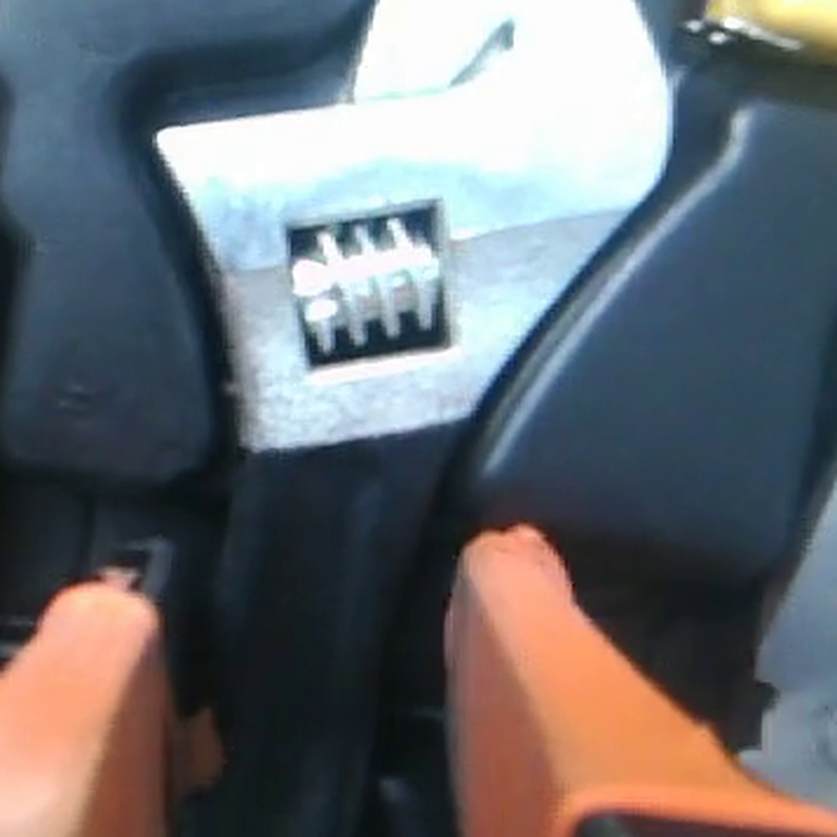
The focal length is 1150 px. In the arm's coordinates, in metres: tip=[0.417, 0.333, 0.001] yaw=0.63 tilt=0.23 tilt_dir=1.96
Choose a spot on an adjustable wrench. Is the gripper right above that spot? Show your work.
Adjustable wrench: pixel (355, 275)
Where the gripper would land: (322, 620)
Gap right in the image ≈ 0.002 m
Gap up in the image ≈ 0.037 m
Image right, in the arm's axes = (cos(yaw), sin(yaw)) = (cos(0.63), sin(0.63)) = (0.808, 0.589)
Image up, in the arm's axes = (-sin(yaw), cos(yaw)) = (-0.589, 0.808)
Move = gap right · image right + gap up · image up = 0.002 · (0.808, 0.589) + 0.037 · (-0.589, 0.808) = (-0.020, 0.031) m
Target = tip + move = (0.417, 0.333) + (-0.020, 0.031) = (0.397, 0.364) m
Length of the move = √((-0.020)² + 0.031²) = 0.037 m
Lined up (within 0.02 m)? 0.037 ≥ 0.02, so no
